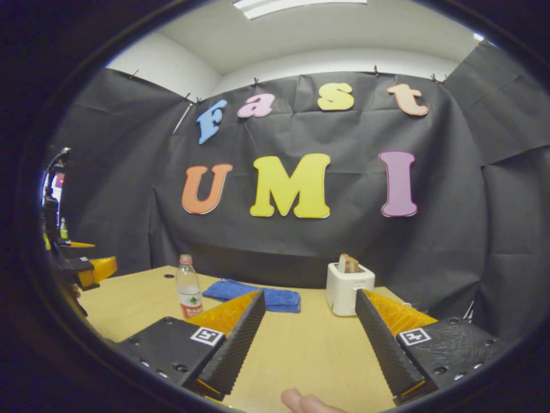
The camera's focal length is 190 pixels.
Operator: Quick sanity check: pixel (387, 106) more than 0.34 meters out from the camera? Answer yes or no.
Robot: yes
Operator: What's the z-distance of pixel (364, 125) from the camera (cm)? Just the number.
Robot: 68.1
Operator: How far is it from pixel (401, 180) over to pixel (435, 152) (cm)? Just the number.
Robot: 22.3
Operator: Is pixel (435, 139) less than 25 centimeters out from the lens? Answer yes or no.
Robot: no
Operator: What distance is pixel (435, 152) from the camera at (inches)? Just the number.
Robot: 19.8
